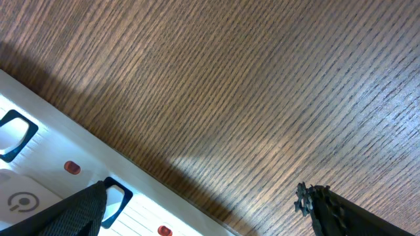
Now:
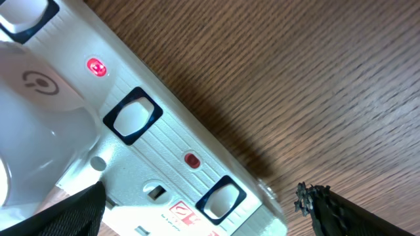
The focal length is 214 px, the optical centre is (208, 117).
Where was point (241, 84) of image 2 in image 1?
[200, 153]
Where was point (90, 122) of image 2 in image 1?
hidden
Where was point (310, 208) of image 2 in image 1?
on the gripper
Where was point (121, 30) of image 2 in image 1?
[93, 127]
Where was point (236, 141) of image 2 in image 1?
[207, 202]
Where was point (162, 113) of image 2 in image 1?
[132, 195]
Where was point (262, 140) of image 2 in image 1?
[230, 197]
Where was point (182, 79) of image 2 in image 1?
[149, 157]
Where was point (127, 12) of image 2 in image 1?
[96, 112]
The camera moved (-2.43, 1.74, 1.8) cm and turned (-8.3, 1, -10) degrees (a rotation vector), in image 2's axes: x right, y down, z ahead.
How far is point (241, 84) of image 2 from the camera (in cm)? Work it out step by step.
Match in image 1: (200, 153)
Lens distortion: small
Without the rotation = (200, 153) rotated by (8.3, -1, 10) degrees = (193, 120)
Parallax in x = 193 - 241 = -48 px
Pixels from centre = 193 - 208 = -15 px
Depth = (focal length * move right - pixels from centre * move ahead) / parallax = (214 * (-2.43) - (-15) * 1.8) / (-48) = (-520.02 - (-27)) / (-48) = -493.02 / (-48) = 10.3 cm
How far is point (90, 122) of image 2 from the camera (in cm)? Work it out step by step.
Match in image 1: hidden, so can't triangulate
Estimated depth: about 6.9 cm
